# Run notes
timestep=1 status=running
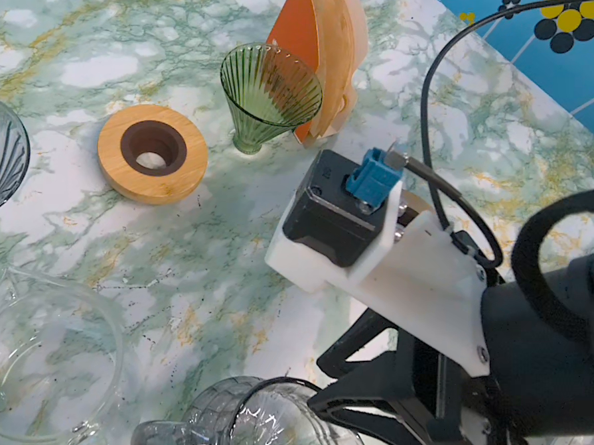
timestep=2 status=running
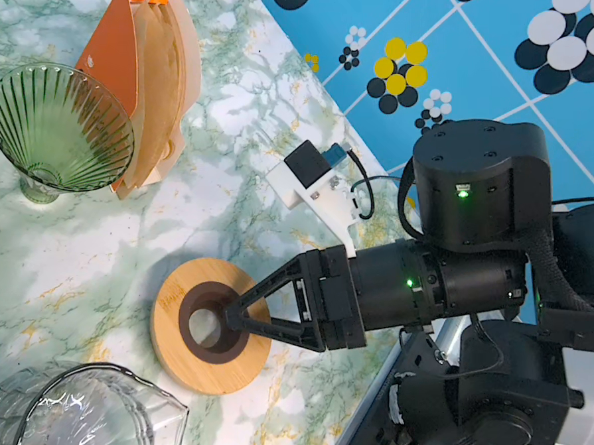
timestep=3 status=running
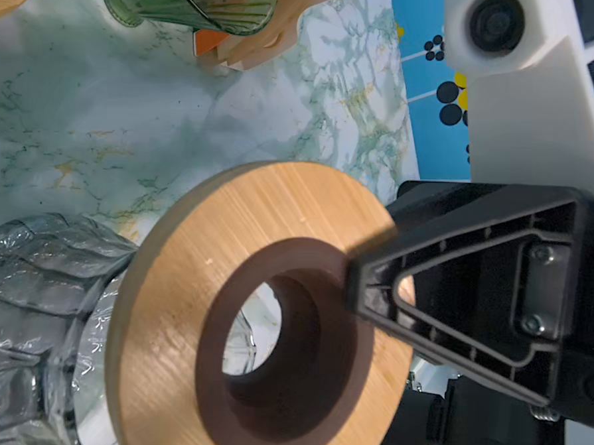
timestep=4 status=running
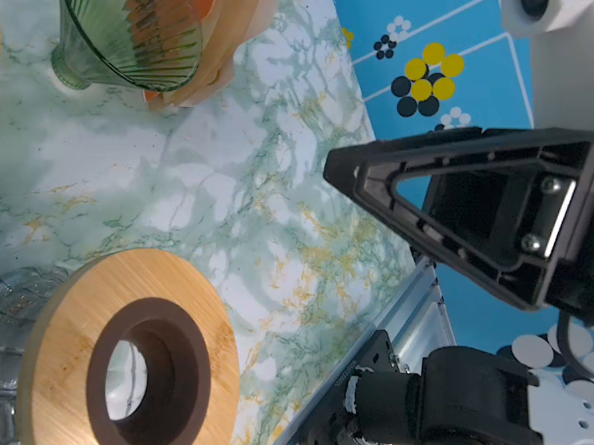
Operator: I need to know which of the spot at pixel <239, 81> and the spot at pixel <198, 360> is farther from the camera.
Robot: spot at pixel <239, 81>
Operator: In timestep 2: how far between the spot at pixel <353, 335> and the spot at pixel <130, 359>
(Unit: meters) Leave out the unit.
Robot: 0.159
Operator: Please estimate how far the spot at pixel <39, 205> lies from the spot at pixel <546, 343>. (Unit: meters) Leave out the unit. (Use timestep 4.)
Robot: 0.695
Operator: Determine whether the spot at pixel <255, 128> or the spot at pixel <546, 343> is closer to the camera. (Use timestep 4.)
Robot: spot at pixel <255, 128>
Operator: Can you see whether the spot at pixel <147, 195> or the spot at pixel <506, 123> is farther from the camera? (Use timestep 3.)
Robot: spot at pixel <147, 195>
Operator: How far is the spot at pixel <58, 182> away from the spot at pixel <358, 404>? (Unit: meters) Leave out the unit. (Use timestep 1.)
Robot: 0.295
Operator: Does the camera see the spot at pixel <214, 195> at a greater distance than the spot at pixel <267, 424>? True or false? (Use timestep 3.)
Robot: false
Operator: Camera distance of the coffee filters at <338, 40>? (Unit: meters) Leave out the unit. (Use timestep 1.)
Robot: 0.448
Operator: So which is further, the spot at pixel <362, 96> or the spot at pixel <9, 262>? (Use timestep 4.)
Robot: spot at pixel <362, 96>
